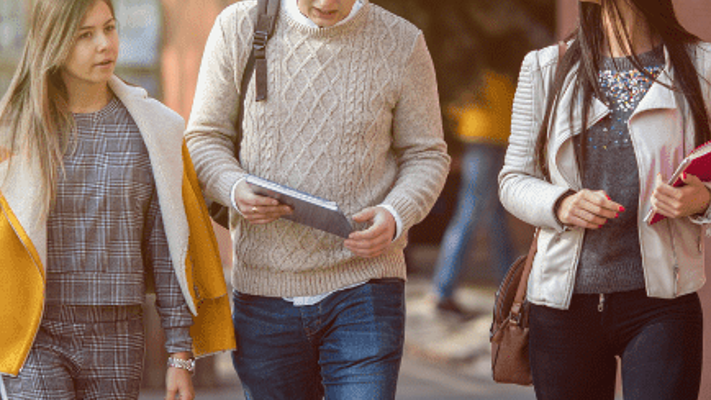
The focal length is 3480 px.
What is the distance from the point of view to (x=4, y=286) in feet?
26.3

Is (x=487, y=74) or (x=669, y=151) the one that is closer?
(x=669, y=151)

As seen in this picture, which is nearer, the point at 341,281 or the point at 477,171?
the point at 341,281

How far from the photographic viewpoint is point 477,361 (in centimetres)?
1975

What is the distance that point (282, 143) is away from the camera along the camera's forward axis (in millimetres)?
8527

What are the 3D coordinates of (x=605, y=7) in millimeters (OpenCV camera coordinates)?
(606, -467, 8436)

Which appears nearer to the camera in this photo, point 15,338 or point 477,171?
point 15,338

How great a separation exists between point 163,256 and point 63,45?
600 millimetres

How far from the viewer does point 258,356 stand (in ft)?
28.1

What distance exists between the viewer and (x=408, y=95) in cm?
874

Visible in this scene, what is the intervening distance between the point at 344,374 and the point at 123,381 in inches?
22.5

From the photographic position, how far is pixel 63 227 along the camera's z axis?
321 inches

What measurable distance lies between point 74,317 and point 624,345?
1321 millimetres

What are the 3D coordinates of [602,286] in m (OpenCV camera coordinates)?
(0.59, 0.21, 8.28)

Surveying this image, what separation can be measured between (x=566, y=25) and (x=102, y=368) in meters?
10.4

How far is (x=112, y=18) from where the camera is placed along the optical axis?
829cm

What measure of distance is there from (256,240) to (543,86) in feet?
2.64

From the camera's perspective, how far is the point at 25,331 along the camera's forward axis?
8.00m

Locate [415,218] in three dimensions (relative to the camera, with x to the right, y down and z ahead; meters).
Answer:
(0.15, 0.05, 8.66)

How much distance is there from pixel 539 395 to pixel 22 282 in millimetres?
1344

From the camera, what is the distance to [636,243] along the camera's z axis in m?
8.33
